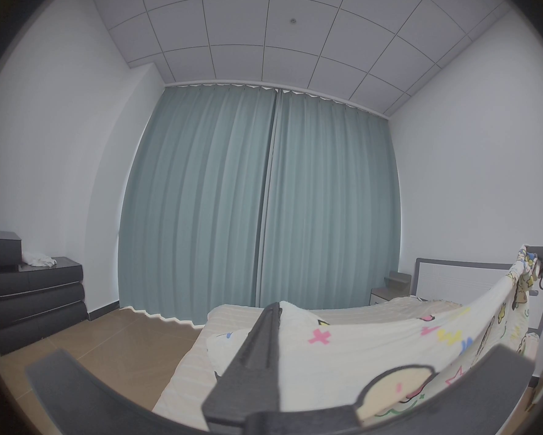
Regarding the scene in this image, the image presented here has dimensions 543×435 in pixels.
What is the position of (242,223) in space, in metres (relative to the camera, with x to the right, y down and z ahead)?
(-0.278, 0.053, 1.490)

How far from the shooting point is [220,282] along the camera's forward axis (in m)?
1.41

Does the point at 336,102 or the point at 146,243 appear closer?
the point at 146,243

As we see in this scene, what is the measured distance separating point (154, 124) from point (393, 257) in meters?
3.42

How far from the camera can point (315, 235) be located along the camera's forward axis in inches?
60.33

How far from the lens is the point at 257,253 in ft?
4.84

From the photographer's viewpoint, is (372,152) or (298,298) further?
(372,152)

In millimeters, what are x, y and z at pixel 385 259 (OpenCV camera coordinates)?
(1386, 507, 1618)

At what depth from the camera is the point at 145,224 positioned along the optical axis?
4.659 feet

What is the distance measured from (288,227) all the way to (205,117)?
62.46 inches

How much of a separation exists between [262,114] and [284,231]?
138.2 centimetres

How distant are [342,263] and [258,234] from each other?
2.993 feet

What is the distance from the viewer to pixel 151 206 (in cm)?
144.8

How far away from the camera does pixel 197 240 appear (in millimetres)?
1448

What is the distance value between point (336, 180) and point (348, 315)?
1333 mm

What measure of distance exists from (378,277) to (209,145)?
248.5cm

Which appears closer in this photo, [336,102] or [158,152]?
[158,152]

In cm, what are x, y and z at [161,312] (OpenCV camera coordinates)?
(-119.0, 99.3, 132.7)

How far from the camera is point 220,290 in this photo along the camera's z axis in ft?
4.58

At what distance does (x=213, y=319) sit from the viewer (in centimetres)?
91.2

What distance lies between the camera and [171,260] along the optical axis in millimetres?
1406
